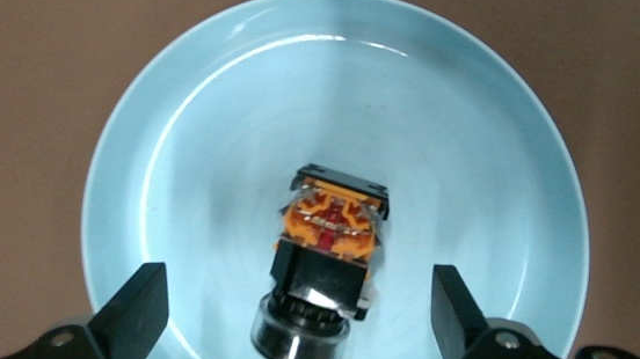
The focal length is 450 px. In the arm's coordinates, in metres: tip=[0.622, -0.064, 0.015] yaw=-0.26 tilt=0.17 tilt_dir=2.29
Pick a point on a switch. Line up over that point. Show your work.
Switch: pixel (300, 324)
Where the gripper would land: (300, 289)
Error right in the picture ~ 0.003 m
Error up in the picture ~ -0.007 m
Picture right, in the arm's axes = (cos(yaw), sin(yaw)) = (cos(-0.26), sin(-0.26)) = (0.966, -0.257)
Picture up, in the arm's axes = (-sin(yaw), cos(yaw)) = (0.257, 0.966)
Move = error right * picture right + error up * picture up = 0.003 * (0.966, -0.257) + (-0.007) * (0.257, 0.966) = (0.001, -0.008) m
Goal = tip + move = (0.622, -0.064) + (0.001, -0.008) = (0.623, -0.072) m
Length of the move = sqrt(0.001**2 + (-0.008)**2) = 0.008 m
Lined up to begin with (within 0.02 m)? 0.008 < 0.02, so yes
